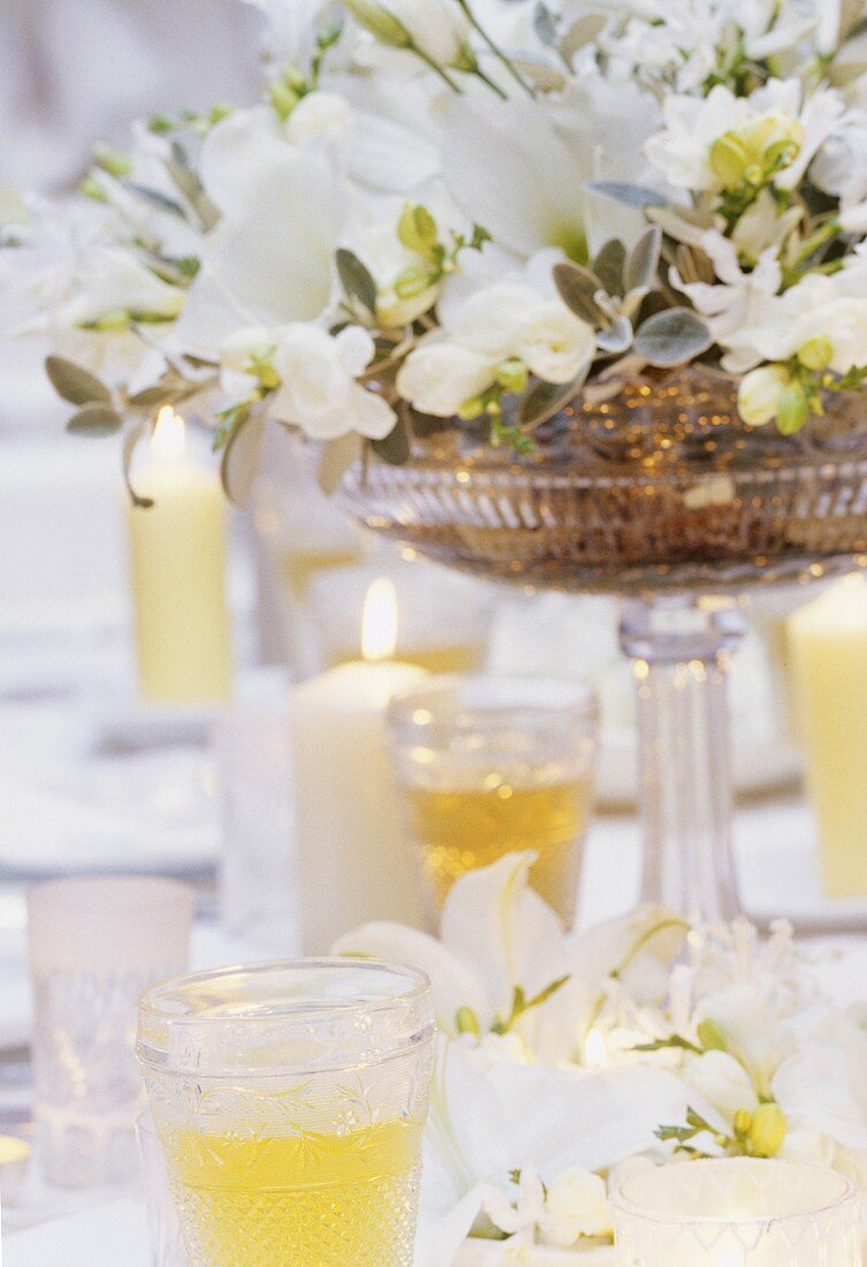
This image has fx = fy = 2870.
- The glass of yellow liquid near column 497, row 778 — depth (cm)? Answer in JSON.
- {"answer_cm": 114.9}
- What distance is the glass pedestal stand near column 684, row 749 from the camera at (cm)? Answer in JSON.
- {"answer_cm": 114.7}
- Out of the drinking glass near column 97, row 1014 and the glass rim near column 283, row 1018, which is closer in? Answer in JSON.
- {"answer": "glass rim"}
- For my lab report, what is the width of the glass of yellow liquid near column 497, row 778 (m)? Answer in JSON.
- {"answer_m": 0.082}
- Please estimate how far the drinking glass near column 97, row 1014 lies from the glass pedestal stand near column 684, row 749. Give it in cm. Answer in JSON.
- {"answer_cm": 26.6}
